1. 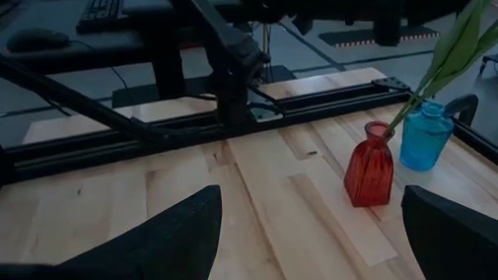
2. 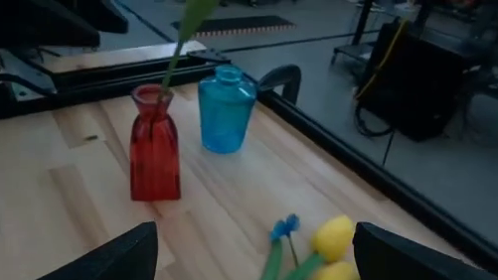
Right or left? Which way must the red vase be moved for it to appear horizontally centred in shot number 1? left
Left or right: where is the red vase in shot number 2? left
